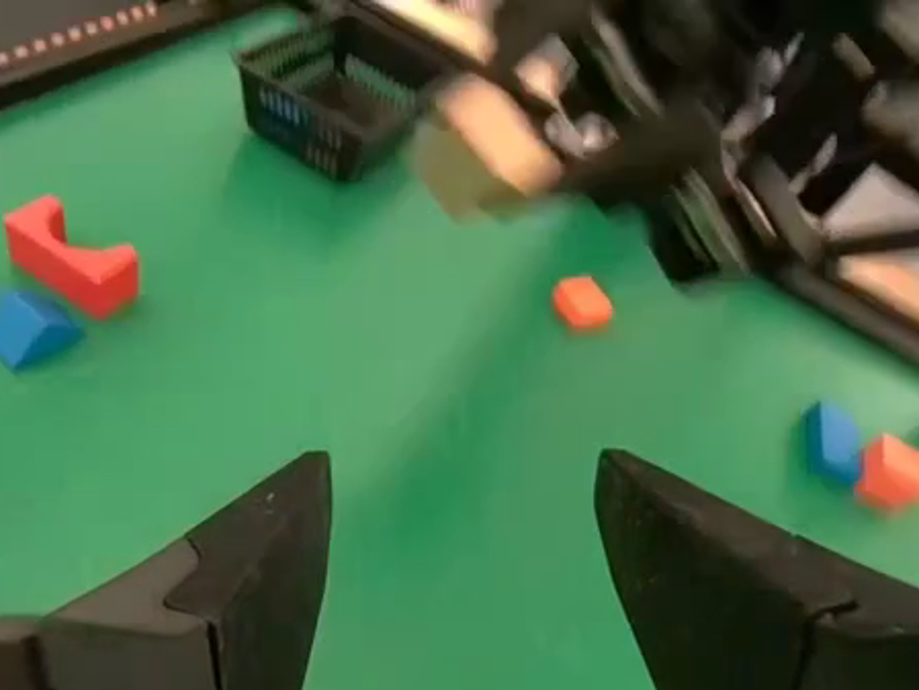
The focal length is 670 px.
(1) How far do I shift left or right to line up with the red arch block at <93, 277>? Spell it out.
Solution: Left sixteen centimetres.
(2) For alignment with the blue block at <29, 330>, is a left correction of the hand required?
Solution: Yes.
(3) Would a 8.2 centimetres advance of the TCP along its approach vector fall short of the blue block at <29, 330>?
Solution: Yes.
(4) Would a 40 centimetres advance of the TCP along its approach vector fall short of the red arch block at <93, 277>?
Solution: No.
